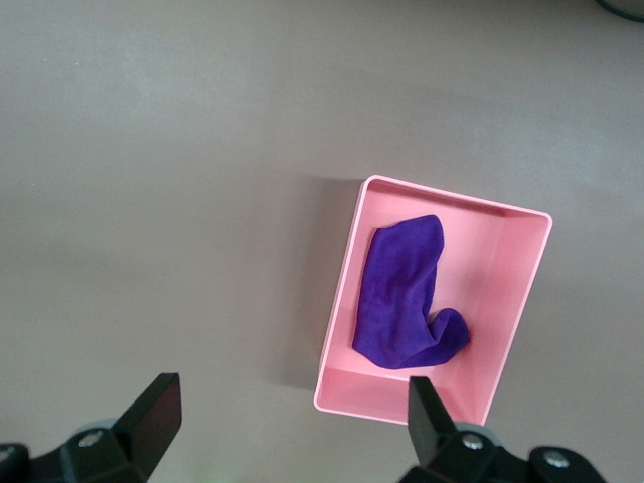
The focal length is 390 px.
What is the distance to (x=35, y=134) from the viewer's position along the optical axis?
537 mm

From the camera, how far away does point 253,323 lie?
60.3 centimetres

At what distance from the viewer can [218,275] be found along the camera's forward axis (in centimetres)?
58.5

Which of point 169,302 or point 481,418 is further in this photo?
point 169,302

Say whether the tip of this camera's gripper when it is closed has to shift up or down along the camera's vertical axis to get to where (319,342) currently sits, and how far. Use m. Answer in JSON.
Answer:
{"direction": "down", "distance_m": 0.097}

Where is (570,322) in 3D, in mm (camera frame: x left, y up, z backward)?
(-393, -127, -617)

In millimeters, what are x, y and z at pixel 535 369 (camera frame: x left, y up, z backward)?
(-347, -208, -633)

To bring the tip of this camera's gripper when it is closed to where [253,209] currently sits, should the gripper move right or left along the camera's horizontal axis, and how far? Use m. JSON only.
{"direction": "left", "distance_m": 0.093}

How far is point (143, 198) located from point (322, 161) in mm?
264

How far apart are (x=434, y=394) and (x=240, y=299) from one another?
1.612ft

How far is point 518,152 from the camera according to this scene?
22.01 inches

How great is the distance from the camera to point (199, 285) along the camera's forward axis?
23.14 inches

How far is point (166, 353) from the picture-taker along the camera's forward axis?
0.611 meters

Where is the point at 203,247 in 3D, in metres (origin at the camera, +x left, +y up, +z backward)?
(0.178, -0.006, -0.575)

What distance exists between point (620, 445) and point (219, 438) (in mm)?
686

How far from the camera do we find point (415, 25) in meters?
0.521

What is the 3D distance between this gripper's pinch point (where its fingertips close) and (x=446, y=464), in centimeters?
8.0

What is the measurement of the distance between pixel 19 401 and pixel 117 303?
242 millimetres

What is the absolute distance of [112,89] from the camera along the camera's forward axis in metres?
0.528

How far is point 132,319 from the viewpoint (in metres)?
0.597

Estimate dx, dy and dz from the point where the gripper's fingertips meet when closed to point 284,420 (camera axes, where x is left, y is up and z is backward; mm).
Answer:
(56, -233, -478)

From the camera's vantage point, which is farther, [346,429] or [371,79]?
[346,429]

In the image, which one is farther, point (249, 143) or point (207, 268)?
point (207, 268)

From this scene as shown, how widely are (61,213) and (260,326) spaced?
1.093 feet

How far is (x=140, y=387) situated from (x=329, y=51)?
0.587 meters
